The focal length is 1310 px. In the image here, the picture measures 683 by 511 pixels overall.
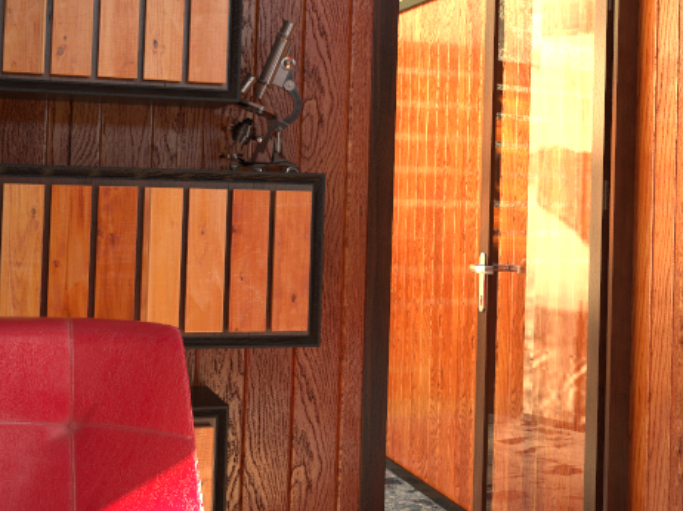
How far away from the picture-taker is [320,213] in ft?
9.77

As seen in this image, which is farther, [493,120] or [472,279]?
[472,279]

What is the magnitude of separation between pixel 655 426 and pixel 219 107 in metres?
1.38

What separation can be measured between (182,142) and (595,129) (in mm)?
1149

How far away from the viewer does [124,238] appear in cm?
285

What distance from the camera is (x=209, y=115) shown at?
320 cm

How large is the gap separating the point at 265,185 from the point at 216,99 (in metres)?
0.22

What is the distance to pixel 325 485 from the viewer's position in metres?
3.33

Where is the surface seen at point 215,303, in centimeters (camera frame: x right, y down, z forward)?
(-27, 10, 291)

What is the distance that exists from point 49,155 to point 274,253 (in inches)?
23.5

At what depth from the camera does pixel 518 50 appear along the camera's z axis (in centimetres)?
395

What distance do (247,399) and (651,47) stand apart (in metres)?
1.38

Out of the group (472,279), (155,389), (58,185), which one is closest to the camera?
(155,389)

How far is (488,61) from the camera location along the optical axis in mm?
4093

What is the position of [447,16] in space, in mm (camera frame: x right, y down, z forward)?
(404, -919, 4990)

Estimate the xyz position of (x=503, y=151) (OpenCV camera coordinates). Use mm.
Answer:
(500, -322, 4030)

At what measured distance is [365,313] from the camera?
3.32m

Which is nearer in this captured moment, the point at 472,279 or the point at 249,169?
the point at 249,169

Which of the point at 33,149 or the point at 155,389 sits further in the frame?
the point at 33,149

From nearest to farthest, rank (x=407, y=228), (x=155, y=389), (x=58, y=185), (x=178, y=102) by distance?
(x=155, y=389), (x=58, y=185), (x=178, y=102), (x=407, y=228)

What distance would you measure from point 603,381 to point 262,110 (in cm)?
127

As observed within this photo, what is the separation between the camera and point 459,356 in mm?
4826

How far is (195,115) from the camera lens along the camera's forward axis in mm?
3190
